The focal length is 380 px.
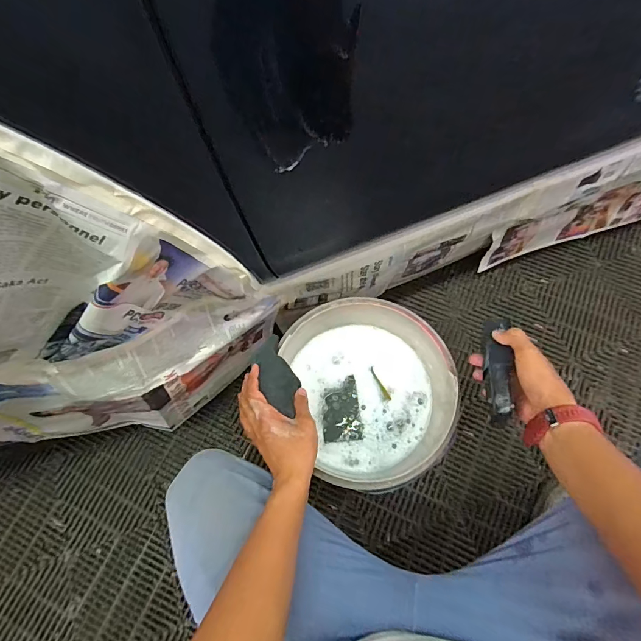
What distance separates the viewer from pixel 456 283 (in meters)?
0.982

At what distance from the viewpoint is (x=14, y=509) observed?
0.816 meters

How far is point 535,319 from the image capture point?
0.953m

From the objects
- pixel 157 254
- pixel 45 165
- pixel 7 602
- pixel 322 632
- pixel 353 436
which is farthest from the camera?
pixel 7 602

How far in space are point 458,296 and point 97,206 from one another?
85.9 cm

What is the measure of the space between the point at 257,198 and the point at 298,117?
93 mm

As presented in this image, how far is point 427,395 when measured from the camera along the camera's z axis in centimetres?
69.2

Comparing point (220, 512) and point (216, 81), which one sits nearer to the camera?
point (216, 81)

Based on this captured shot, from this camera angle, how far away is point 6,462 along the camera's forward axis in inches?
33.36

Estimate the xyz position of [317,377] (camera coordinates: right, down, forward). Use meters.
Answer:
(-0.006, 0.108, 0.706)

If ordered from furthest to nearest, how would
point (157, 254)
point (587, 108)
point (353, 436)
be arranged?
point (353, 436) > point (587, 108) > point (157, 254)

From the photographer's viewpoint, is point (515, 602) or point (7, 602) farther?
point (7, 602)

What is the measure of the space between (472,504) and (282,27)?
0.894 meters

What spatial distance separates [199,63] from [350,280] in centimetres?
47.0

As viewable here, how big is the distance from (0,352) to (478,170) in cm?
64.7

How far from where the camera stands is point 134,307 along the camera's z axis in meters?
0.422

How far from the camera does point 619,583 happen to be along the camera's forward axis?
38.2 centimetres

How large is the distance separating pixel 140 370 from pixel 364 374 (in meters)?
0.381

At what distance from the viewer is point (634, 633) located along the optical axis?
0.364 metres

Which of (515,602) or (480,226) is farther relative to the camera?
(480,226)

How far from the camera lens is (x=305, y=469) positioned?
494 millimetres

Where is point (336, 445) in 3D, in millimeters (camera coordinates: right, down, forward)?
(29, 223, 668)

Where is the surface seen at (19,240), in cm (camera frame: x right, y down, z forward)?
(-24.0, -6.3, 30.1)
